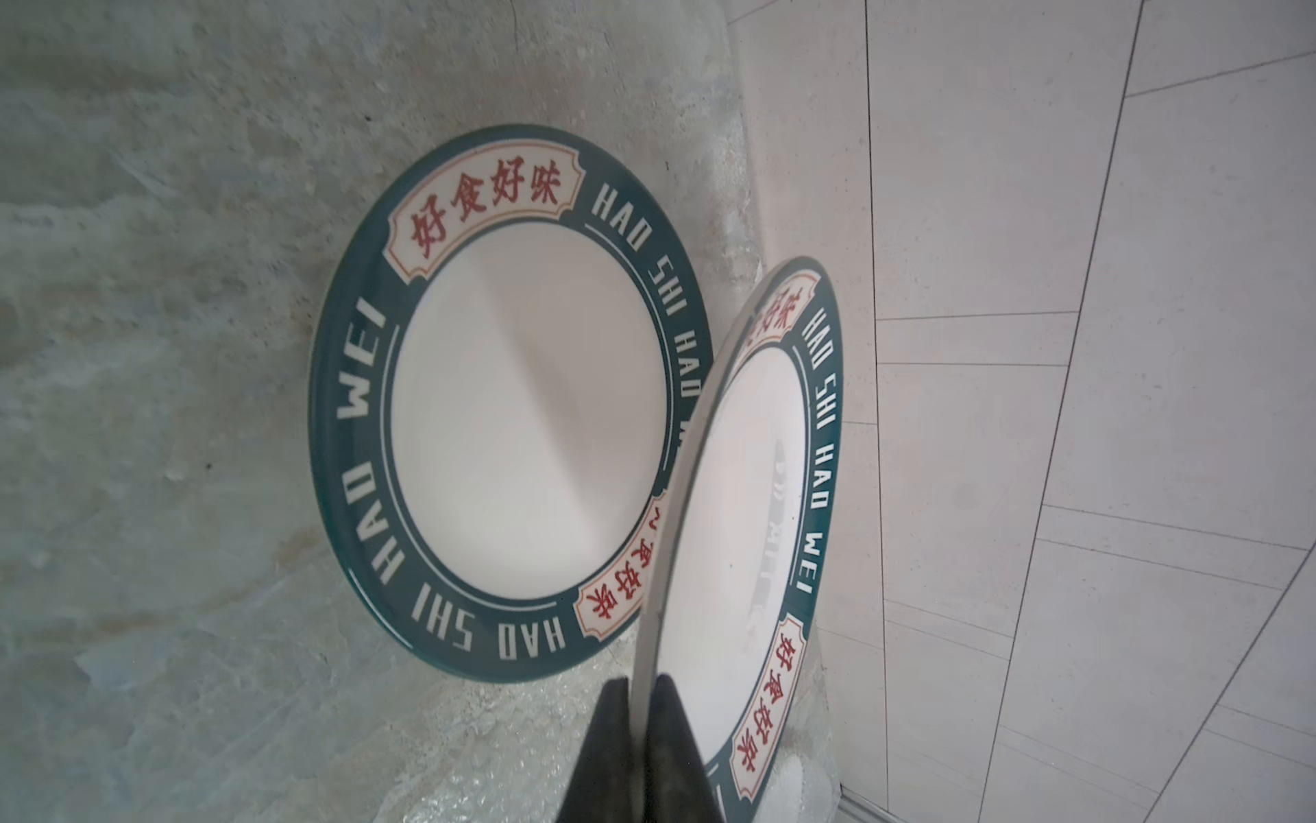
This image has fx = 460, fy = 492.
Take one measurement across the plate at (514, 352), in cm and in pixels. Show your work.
Real span ≈ 17.4 cm
Edge pixels: (426, 660), (572, 135)
Span in pixels = √((572 - 426)² + (660 - 135)²) = 545 px
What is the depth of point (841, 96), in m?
0.290
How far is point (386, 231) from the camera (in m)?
0.130
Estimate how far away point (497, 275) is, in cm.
16.1
